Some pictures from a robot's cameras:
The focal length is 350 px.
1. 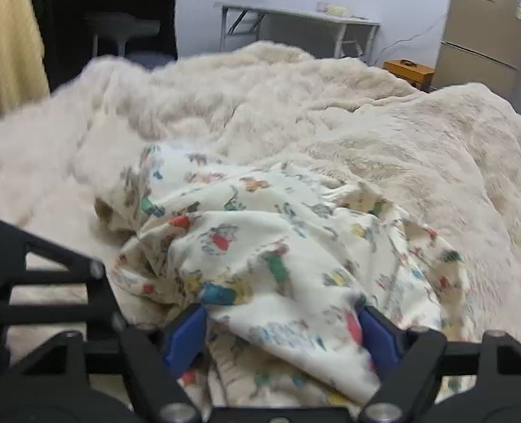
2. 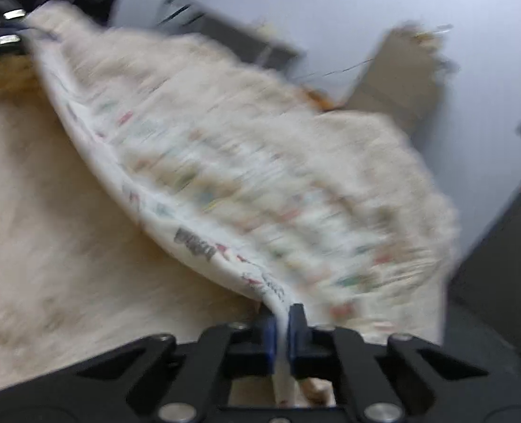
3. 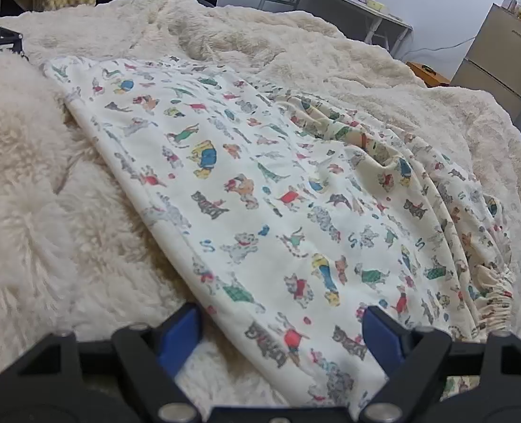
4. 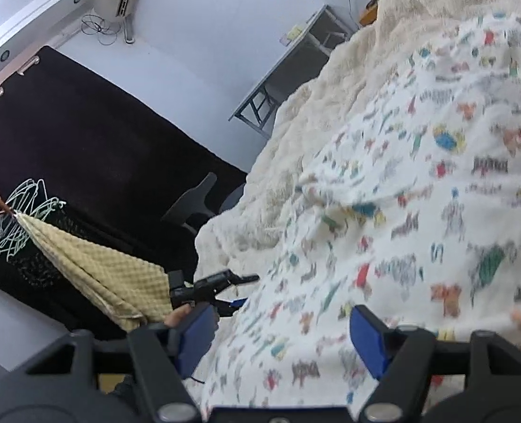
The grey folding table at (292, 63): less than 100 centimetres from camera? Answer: no
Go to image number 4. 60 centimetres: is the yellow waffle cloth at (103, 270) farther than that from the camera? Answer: yes
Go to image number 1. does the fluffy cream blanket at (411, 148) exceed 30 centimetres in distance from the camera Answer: yes
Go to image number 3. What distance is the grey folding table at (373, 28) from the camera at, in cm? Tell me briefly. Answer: Estimated at 162.5 centimetres.
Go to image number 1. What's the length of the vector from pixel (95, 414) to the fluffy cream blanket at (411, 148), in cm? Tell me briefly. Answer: Looks like 52.2 centimetres.
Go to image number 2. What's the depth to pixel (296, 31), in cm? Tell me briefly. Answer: 197.9 centimetres.
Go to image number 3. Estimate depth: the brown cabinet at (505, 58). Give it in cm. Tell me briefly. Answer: Its depth is about 116.7 centimetres.
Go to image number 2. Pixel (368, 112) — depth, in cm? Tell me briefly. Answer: Maybe 155.9 centimetres.
